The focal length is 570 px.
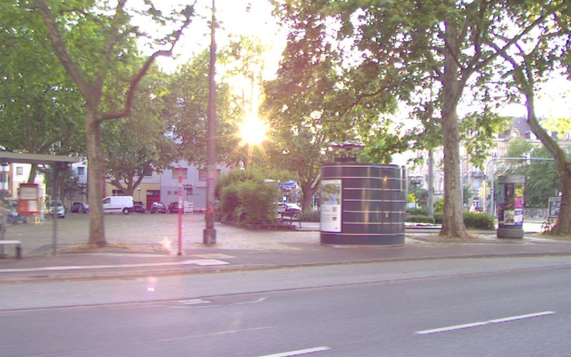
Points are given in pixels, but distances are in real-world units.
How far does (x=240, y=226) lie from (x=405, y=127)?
36.2 ft

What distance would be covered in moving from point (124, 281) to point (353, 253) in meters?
8.35

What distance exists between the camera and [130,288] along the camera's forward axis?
33.9 feet

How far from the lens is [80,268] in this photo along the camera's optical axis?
11.8m

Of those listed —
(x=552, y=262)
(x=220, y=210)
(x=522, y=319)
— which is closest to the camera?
(x=522, y=319)

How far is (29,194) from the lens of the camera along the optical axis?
13.9 m

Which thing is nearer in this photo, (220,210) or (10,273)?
(10,273)

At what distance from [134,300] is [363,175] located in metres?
11.9

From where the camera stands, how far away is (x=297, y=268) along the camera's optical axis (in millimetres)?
14176

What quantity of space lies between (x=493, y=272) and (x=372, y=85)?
64.1 feet

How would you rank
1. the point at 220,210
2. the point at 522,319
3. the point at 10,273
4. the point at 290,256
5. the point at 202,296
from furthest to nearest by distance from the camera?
the point at 220,210 → the point at 290,256 → the point at 10,273 → the point at 202,296 → the point at 522,319

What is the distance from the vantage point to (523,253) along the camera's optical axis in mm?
19845

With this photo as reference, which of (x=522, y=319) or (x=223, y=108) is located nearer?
(x=522, y=319)

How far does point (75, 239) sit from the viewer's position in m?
18.8

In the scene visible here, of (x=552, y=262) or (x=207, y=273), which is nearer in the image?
(x=207, y=273)

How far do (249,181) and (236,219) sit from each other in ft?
14.7

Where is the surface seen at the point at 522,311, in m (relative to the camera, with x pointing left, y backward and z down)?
(-3.35, -8.67, 1.83)

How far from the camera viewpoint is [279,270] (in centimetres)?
1367

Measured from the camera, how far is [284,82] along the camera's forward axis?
24.5m

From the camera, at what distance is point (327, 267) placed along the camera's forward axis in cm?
1476

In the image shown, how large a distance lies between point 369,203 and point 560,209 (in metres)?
14.8

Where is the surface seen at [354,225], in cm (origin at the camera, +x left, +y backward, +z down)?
(-224, -1965, 153)

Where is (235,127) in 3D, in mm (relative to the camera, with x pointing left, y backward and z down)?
(5640, -63842, -5518)
